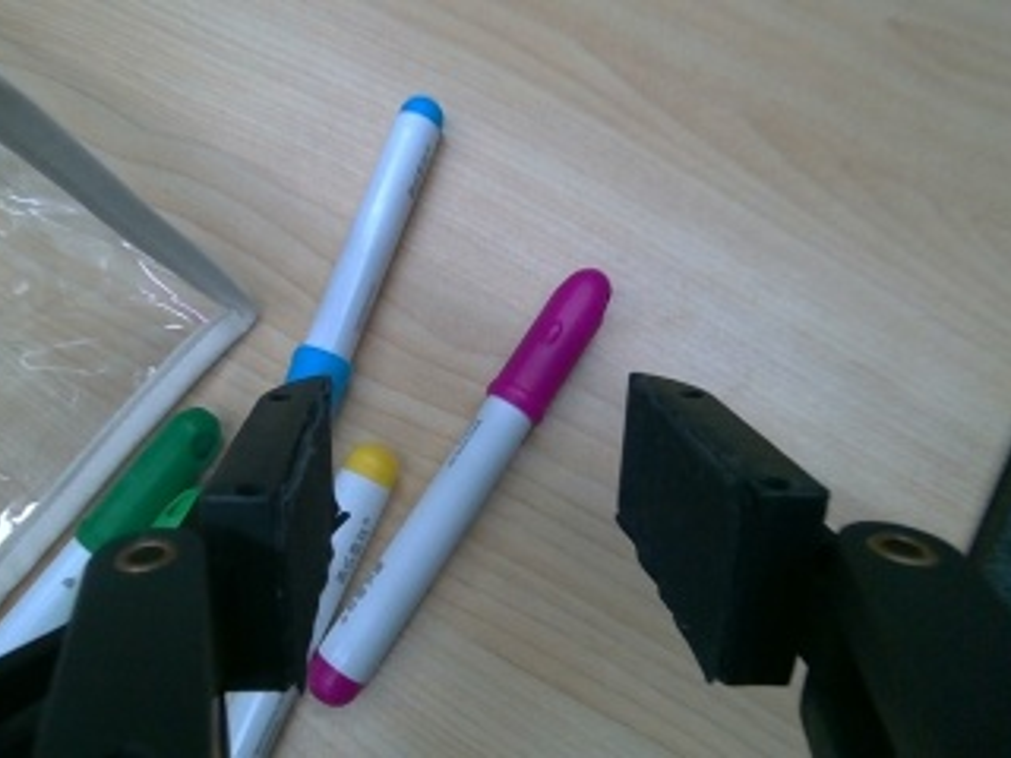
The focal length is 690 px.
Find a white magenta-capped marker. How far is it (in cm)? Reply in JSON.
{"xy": [469, 481], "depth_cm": 18.3}
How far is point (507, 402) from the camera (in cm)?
18.8
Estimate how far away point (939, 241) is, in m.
0.204
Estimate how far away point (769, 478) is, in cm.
7.3
